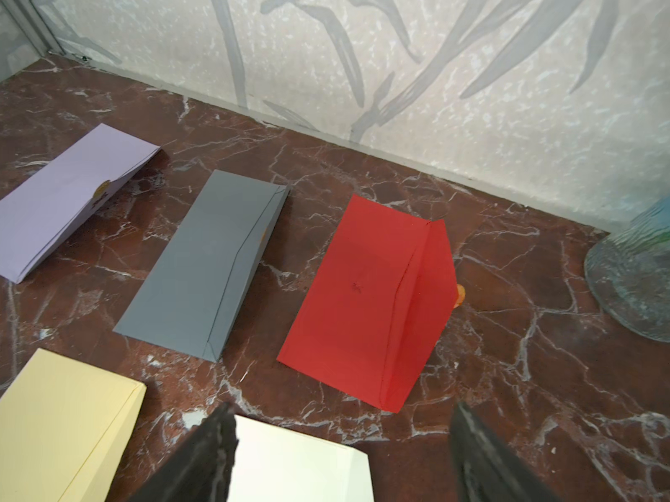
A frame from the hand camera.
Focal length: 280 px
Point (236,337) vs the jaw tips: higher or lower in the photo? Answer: Higher.
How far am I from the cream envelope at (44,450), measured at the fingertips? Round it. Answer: 30 centimetres.
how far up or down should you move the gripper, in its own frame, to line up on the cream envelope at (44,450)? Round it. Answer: Down: 15 centimetres.
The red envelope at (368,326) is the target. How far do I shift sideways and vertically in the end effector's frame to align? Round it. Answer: Right: 3 centimetres and down: 11 centimetres.
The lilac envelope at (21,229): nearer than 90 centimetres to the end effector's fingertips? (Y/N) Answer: Y.
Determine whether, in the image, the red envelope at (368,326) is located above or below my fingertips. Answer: Above.
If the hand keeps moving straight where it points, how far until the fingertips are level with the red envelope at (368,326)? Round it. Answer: 17 centimetres.
